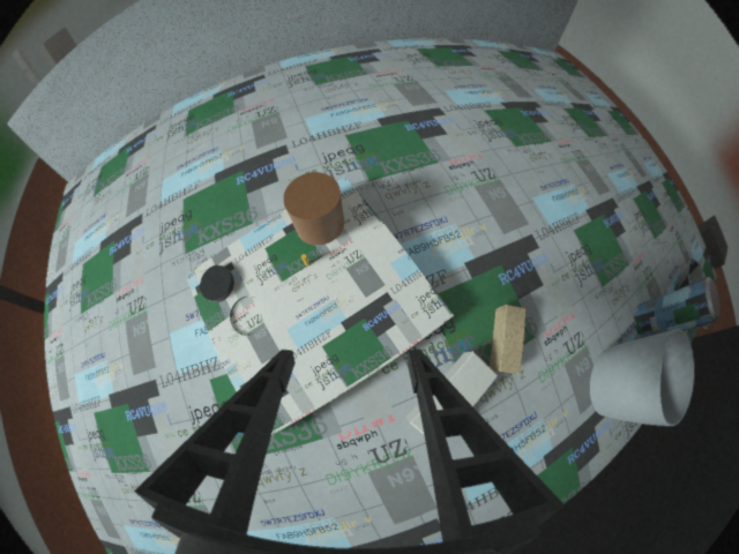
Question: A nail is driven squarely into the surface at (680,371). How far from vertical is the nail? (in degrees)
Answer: around 90°

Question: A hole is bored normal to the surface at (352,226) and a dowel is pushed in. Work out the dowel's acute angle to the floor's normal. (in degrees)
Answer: around 0°

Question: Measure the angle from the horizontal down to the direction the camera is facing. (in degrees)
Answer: around 72°

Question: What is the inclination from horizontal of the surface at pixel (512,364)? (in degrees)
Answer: around 0°

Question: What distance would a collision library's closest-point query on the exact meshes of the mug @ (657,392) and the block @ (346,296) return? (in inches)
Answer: around 7.9in

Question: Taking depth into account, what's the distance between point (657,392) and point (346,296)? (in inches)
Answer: around 12.1in

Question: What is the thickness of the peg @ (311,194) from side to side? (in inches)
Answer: around 1.9in

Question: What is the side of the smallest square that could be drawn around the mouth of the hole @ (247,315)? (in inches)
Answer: around 1.4in

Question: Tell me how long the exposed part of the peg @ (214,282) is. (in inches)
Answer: around 0.3in

